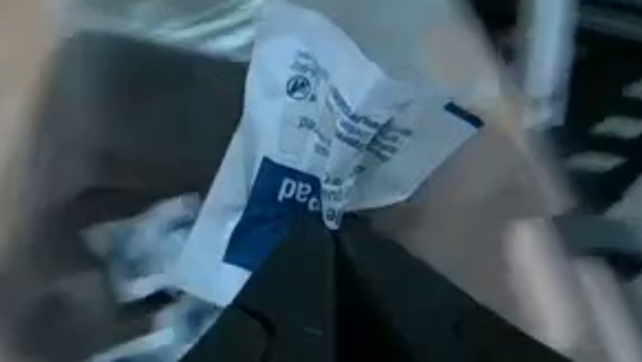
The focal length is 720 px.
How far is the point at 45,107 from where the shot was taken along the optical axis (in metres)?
0.244

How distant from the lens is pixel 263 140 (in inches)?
4.58

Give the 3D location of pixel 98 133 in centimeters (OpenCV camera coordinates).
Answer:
(-9.3, -2.0, 29.1)

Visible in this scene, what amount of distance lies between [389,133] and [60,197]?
0.720 feet

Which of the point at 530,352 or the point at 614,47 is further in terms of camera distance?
the point at 614,47

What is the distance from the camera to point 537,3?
47.5 cm

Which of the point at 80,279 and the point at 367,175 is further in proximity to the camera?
the point at 80,279

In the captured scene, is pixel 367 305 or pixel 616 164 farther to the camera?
pixel 616 164

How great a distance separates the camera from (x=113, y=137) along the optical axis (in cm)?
29.6

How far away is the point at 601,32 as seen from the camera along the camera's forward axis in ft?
1.834

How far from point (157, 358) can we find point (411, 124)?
164 mm

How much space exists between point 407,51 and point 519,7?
6.04 inches

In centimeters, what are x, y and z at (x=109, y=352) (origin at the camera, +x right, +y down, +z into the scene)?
(-7.4, 5.9, 24.7)

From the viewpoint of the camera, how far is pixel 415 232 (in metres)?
0.349

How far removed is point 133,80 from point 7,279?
9.0 centimetres

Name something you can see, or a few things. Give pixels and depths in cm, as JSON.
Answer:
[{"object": "white packet", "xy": [334, 140], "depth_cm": 11.3}]

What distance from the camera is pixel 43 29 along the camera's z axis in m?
0.367

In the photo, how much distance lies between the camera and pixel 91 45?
0.259 m
